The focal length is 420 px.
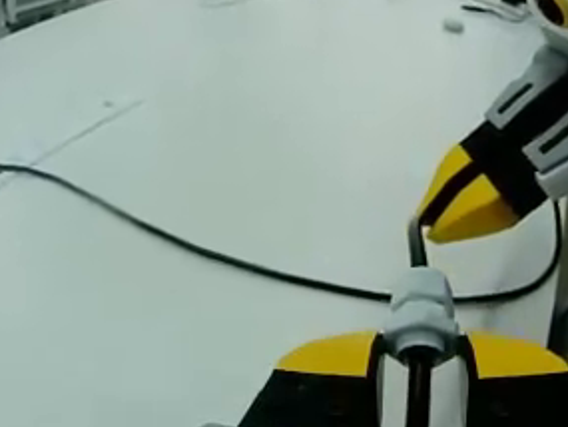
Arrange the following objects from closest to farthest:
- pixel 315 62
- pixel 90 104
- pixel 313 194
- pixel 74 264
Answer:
pixel 74 264, pixel 313 194, pixel 90 104, pixel 315 62

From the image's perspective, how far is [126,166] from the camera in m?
0.476

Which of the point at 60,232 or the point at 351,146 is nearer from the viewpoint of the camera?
the point at 60,232

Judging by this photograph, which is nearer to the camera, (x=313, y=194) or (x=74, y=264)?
(x=74, y=264)

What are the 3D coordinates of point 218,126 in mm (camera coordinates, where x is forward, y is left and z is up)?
(542, 89, 108)

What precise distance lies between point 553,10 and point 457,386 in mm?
259

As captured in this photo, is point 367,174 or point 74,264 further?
point 367,174

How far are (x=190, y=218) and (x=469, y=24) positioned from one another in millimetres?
955

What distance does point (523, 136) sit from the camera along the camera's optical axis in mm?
208

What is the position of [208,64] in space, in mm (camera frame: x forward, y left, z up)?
(695, 142, 246)

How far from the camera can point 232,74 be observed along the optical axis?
667 millimetres

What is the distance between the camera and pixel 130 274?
362 mm

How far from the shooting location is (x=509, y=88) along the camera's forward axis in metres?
0.217

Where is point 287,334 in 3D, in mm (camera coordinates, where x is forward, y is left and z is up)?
(321, 1, -93)

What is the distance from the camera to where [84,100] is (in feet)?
1.946

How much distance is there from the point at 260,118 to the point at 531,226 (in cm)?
36.7

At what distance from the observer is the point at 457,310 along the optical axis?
32.5cm

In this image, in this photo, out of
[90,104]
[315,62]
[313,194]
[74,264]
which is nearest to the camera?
[74,264]

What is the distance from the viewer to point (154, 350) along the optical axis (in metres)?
0.308

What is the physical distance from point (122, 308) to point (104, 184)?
0.563 feet

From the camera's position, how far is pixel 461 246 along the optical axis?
38.1 cm

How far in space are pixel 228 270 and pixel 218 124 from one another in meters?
0.245

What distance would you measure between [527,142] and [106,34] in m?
0.885
